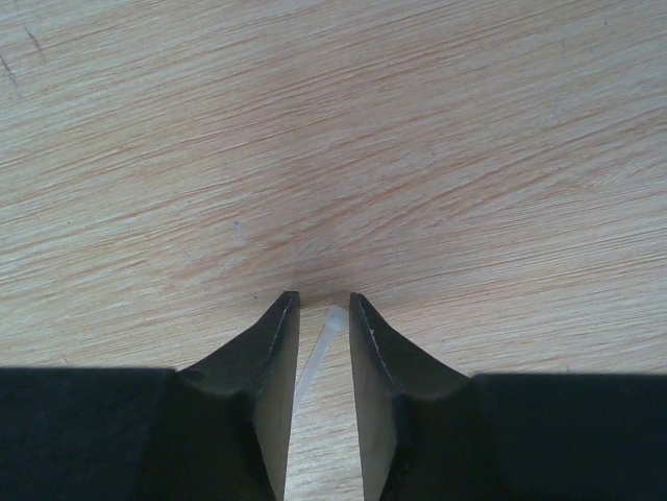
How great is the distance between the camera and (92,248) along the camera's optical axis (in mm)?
149

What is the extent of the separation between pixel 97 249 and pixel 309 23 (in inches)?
4.34

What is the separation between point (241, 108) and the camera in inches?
5.59

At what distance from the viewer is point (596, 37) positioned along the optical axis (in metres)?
0.14

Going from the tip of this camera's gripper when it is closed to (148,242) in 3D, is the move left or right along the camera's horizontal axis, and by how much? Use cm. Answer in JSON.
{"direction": "left", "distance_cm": 6.3}

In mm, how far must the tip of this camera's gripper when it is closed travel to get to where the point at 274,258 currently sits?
23

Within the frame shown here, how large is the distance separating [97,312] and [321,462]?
10.6cm

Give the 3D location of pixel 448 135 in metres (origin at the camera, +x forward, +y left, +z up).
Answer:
(0.146, -0.040, 0.042)

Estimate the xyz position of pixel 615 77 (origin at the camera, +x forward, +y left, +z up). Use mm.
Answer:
(144, -99, 62)

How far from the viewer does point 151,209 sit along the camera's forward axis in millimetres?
147

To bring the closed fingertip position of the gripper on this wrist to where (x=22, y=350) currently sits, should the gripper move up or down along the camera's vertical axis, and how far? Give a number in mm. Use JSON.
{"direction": "down", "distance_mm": 19}

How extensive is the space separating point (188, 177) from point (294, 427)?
0.10 meters

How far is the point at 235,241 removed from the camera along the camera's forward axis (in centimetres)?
15.0

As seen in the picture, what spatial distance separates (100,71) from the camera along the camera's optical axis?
0.454 feet

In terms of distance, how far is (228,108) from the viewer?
14.2 cm

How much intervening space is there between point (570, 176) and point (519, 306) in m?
0.05

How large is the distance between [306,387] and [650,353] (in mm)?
139

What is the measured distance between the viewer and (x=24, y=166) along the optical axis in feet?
0.47

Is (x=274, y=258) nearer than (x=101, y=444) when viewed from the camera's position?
No

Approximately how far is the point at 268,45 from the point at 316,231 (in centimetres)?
6.6

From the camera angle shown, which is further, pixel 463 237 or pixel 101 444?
pixel 463 237

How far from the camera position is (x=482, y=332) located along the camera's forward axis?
159mm

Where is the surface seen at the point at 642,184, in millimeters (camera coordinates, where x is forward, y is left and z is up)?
(151, -114, 26)

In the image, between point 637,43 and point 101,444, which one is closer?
point 101,444

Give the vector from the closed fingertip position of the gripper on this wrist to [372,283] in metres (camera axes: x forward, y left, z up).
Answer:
(0.005, -0.019, 0.007)
